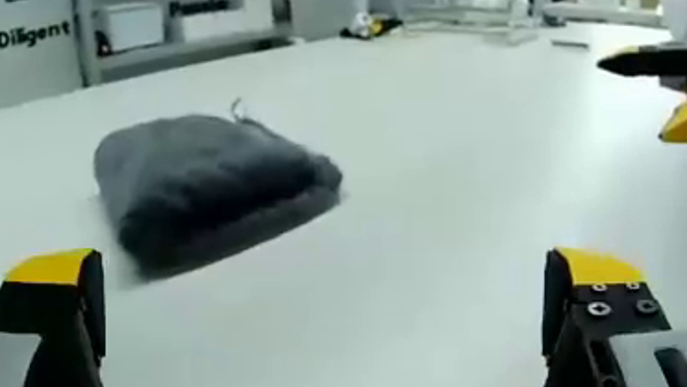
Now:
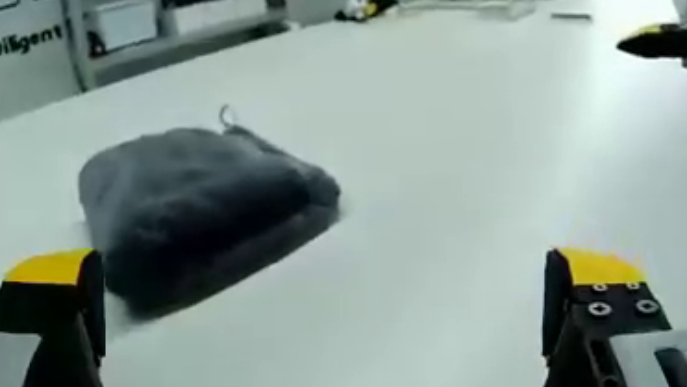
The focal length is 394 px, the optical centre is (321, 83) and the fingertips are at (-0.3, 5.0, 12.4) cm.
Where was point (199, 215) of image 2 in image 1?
[216, 183]
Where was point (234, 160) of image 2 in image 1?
[246, 142]
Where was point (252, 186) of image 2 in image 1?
[265, 163]
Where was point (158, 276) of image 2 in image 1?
[174, 237]
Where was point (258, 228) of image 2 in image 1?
[268, 202]
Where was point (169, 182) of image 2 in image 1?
[186, 156]
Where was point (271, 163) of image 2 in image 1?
[281, 147]
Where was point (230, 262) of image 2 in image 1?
[239, 230]
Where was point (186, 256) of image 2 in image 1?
[198, 224]
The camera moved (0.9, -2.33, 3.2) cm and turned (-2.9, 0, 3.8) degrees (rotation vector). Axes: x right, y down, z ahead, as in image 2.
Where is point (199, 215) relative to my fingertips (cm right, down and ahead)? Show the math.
Same point in image 1: (216, 183)
Lens distortion: too large to triangulate
Depth: about 23.8 cm
Right of the camera: about -8.0 cm
Down from the camera: about 8.6 cm
From the fingertips = (right, down, depth) - fingertips = (-8.0, 8.6, 23.8) - (-0.3, 5.0, 12.4) = (-7.7, 3.6, 11.4) cm
Would the fingertips close on that exact spot? no
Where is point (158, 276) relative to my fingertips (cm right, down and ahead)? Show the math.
Same point in image 1: (174, 237)
Lens distortion: too large to triangulate
Depth: about 21.3 cm
Right of the camera: about -10.4 cm
Down from the camera: about 12.3 cm
From the fingertips = (right, down, depth) - fingertips = (-10.4, 12.3, 21.3) - (-0.3, 5.0, 12.4) = (-10.1, 7.3, 8.9) cm
Would the fingertips close on that exact spot? no
